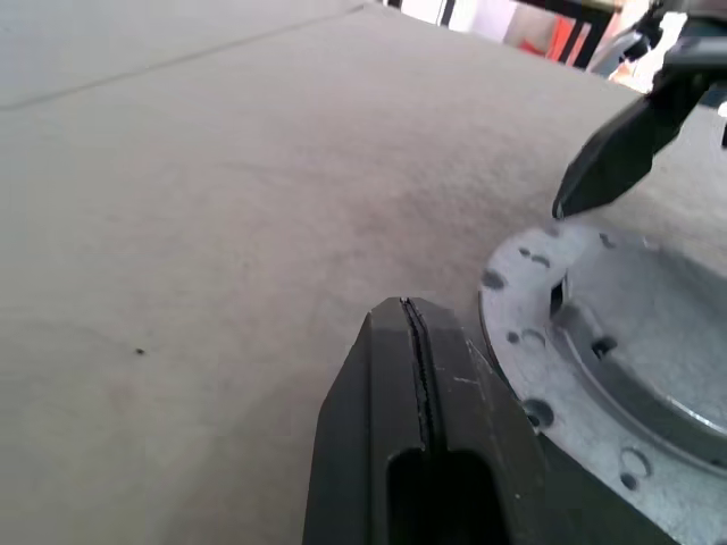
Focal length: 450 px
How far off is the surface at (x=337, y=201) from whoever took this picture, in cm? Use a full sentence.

In this image, the depth of the surface at (x=337, y=201) is roughly 17.2cm.

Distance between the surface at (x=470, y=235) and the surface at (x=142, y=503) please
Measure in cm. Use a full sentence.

The surface at (x=470, y=235) and the surface at (x=142, y=503) are 13.5cm apart.

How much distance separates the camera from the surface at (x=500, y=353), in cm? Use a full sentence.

The distance between the lens and the surface at (x=500, y=353) is 11.2cm.

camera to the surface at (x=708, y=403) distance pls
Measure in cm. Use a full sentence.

From the lens, the surface at (x=708, y=403) is about 9.3cm away.

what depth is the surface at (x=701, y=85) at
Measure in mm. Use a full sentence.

The surface at (x=701, y=85) sits 168mm from the camera.

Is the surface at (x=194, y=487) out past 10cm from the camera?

no

